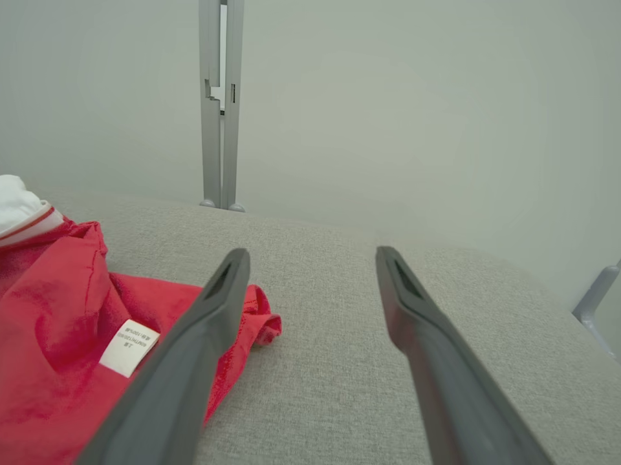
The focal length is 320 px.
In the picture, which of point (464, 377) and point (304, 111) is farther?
point (304, 111)

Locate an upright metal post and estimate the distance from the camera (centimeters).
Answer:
(217, 103), 64.9 centimeters

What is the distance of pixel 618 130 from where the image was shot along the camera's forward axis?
0.63m

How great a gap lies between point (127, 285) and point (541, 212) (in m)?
0.83

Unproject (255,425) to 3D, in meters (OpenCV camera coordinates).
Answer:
(-0.034, 0.118, 0.193)

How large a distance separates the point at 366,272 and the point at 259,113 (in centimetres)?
44.9

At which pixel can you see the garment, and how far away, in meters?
(35, 349), 0.175 meters

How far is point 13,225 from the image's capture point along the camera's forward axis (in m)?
0.21

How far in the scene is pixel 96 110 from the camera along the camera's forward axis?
665 millimetres

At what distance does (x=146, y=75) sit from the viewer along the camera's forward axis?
628mm

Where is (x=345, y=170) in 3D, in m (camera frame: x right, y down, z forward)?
(0.076, -0.136, 0.703)

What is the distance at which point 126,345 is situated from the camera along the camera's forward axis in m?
0.20

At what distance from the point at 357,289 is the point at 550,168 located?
24.16 inches

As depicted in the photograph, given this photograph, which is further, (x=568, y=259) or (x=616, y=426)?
(x=568, y=259)

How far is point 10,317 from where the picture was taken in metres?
0.18

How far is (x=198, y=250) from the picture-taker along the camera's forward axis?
1.095 feet

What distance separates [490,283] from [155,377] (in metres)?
0.41

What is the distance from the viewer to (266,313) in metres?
0.24

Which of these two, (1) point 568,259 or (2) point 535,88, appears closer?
(2) point 535,88
